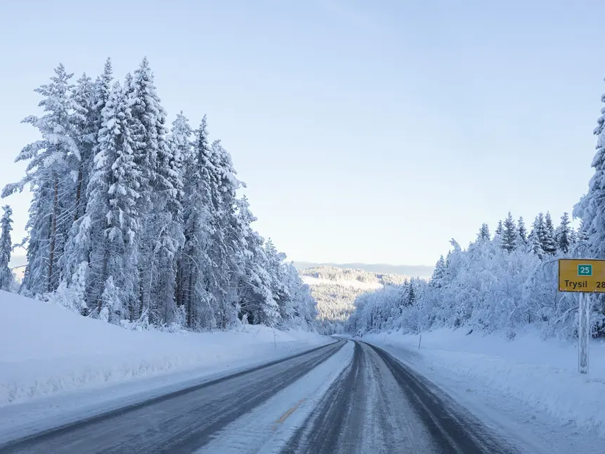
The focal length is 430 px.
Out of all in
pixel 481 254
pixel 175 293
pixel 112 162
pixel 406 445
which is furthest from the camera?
pixel 481 254

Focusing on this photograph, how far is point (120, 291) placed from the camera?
2446 centimetres

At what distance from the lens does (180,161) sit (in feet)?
100

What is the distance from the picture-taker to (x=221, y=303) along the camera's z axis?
3444 cm

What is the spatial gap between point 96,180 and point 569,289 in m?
22.3

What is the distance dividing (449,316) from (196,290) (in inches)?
1850

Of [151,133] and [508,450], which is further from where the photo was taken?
[151,133]

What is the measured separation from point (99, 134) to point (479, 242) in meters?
52.1

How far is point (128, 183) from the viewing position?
24.3 metres

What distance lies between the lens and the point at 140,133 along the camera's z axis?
25.8 metres

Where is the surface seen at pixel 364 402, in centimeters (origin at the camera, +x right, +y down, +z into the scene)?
(148, 421, 1033)

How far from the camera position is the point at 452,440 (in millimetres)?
7205

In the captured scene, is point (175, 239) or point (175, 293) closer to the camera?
point (175, 239)

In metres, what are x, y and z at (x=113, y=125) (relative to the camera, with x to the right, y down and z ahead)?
(-10.46, -5.61, 23.77)

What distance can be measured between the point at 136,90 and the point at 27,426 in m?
22.5

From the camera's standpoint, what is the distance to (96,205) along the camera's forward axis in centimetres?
2371

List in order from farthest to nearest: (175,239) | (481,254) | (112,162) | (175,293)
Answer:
(481,254), (175,293), (175,239), (112,162)

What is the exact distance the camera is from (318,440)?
6757mm

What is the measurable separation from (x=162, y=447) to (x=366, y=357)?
23.1 m

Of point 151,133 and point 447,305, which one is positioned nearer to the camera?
point 151,133

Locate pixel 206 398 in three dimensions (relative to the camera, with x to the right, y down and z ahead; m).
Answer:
(-2.24, 3.97, 9.99)

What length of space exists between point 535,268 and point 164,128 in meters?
29.0

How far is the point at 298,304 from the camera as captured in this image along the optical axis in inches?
2985
